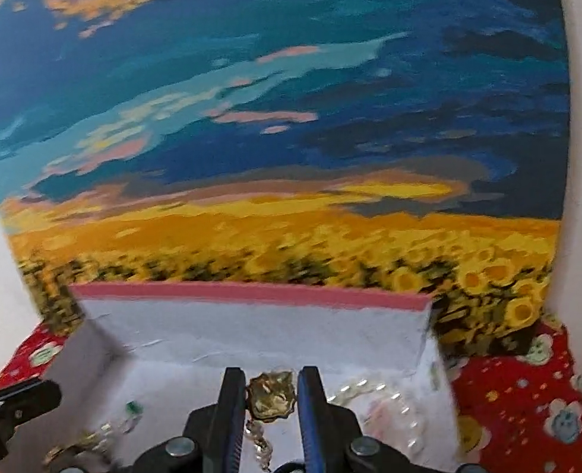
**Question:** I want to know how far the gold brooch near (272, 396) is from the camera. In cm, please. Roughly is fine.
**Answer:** 11 cm.

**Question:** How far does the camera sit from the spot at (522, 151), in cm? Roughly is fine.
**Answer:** 20 cm.

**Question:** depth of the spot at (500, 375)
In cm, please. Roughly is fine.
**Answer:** 24 cm.

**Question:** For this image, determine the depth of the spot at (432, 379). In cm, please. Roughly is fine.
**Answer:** 21 cm.

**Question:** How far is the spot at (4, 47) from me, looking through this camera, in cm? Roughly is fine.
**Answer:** 22 cm.

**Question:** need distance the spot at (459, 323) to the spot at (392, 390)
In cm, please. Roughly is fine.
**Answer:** 7 cm.

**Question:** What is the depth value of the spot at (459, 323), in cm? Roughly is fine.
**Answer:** 25 cm.

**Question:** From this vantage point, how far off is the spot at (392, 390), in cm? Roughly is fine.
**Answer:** 24 cm.

